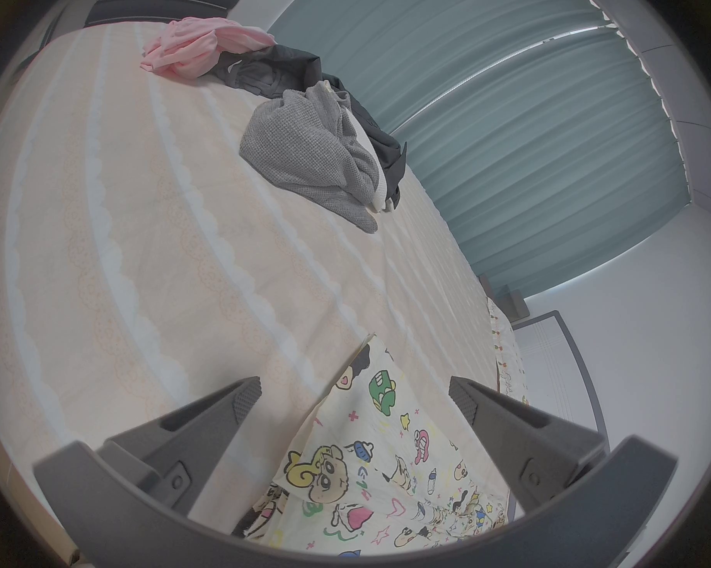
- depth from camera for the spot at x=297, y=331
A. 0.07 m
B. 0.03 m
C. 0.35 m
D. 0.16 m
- D.
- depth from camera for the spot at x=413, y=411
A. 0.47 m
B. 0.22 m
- B.
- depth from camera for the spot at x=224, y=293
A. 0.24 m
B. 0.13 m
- B.
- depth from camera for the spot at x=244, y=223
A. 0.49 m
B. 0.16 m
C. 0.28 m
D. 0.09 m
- B.
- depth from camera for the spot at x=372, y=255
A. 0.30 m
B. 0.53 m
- A.
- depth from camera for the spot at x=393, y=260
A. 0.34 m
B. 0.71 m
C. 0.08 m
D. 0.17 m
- A.
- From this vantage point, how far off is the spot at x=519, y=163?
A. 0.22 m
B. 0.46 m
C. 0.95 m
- C.
